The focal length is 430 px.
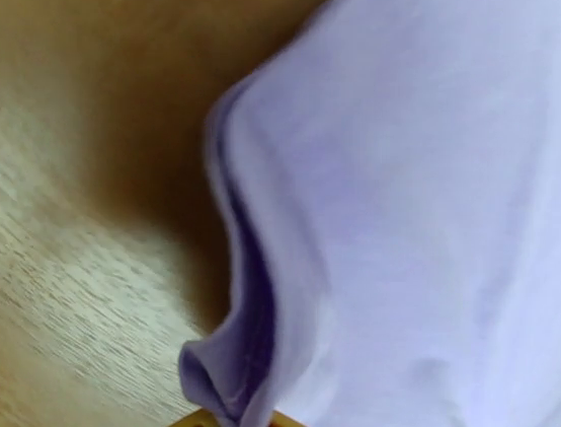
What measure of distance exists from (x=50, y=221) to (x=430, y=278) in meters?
0.138

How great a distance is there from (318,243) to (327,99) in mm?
45

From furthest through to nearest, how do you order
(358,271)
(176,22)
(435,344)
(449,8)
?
(435,344)
(358,271)
(449,8)
(176,22)

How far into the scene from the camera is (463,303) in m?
0.175

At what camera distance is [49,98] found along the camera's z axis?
9.2 cm

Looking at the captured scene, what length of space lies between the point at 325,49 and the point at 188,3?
4.0cm

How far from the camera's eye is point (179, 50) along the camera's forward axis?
0.099 meters

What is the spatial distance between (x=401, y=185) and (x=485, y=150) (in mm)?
42

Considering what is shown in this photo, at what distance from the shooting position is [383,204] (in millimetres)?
139

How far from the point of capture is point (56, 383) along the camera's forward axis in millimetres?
124

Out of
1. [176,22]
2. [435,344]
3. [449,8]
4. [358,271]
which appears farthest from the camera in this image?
[435,344]

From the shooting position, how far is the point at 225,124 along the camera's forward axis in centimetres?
11.0

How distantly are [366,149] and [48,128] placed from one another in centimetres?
9.2

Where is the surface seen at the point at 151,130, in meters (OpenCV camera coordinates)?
(-0.033, -0.021, 0.105)

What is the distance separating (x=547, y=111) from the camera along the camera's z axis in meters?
0.155

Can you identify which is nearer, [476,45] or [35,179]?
[35,179]

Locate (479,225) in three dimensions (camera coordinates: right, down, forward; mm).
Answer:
(82, 5, 161)

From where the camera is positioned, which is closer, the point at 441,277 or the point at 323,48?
the point at 323,48

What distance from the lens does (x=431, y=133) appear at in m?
0.136

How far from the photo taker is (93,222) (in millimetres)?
109

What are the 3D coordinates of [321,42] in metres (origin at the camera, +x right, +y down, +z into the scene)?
(0.012, -0.047, 0.111)

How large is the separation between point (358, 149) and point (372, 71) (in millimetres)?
24

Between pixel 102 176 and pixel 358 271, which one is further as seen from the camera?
pixel 358 271
